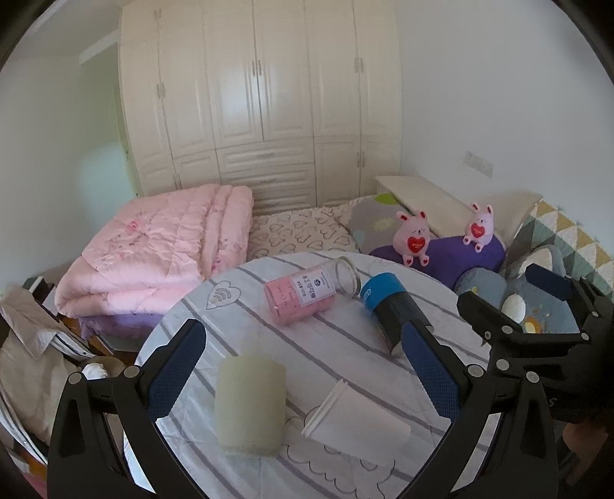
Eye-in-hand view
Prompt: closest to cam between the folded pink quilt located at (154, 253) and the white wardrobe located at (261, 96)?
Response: the folded pink quilt

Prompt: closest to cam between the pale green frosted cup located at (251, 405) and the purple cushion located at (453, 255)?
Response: the pale green frosted cup

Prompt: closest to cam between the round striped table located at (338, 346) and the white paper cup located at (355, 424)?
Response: the white paper cup

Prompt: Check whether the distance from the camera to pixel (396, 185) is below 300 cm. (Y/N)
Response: Y

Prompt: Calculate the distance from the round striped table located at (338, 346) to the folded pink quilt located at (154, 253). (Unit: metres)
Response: 0.819 m

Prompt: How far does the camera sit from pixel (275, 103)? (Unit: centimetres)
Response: 153.5 cm

